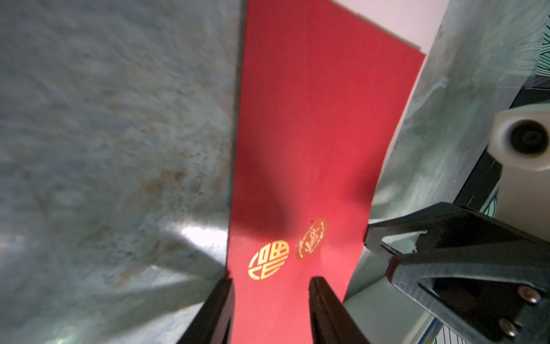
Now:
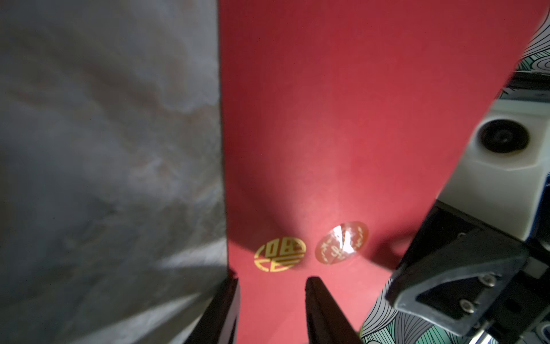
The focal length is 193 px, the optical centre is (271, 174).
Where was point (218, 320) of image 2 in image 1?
on the gripper
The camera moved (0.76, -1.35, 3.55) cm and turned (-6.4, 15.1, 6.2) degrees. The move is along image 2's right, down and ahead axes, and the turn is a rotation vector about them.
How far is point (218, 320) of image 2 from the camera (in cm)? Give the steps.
In image 1: it moves with the camera, so can't triangulate
Depth: about 6.7 cm
